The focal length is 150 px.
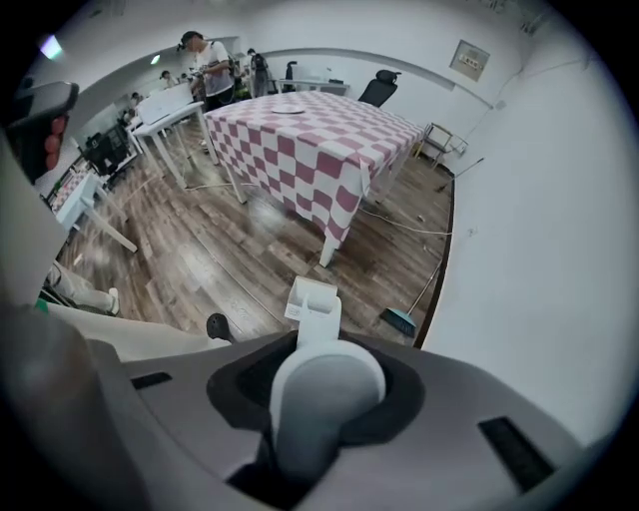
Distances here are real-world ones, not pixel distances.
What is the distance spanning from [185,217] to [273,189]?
1077 millimetres

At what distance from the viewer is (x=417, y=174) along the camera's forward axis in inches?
69.50

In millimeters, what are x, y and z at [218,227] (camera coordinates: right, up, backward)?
(-808, 263, -1068)

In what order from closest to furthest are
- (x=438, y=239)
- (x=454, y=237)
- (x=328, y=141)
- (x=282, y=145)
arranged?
(x=328, y=141)
(x=282, y=145)
(x=454, y=237)
(x=438, y=239)

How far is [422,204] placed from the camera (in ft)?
4.783

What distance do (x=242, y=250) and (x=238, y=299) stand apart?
0.355m

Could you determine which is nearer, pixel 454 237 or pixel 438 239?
pixel 454 237

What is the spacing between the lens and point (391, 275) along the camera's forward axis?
103.3 centimetres

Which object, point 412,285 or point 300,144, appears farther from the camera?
point 412,285

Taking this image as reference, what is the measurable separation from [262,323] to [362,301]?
0.635 m

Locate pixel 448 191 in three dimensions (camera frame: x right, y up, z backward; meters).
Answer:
(1.926, 1.020, -1.719)

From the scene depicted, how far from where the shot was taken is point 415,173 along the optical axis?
176.4cm

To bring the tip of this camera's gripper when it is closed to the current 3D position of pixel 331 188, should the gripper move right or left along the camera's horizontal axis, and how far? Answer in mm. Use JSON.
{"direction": "right", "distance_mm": 48}

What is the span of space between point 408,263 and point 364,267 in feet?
1.283

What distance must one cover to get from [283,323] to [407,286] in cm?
89.6

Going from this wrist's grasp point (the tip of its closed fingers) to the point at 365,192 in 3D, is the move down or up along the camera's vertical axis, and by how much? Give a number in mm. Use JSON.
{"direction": "up", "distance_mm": 239}

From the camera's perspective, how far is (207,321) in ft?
2.399

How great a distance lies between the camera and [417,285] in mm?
1018

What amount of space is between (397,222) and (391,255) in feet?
1.257

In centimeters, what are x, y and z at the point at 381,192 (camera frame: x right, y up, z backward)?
(57.9, 62.4, -126.5)

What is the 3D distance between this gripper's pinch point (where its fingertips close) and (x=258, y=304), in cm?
86.8

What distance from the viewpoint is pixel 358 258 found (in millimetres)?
1065

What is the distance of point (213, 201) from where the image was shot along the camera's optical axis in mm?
1183

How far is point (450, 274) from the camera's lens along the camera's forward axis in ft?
3.032

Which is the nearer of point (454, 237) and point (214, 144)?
point (214, 144)

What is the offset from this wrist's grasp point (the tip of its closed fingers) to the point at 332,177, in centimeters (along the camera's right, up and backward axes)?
(4.9, 29.8, -30.8)

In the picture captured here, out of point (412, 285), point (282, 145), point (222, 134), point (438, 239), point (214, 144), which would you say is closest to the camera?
point (282, 145)
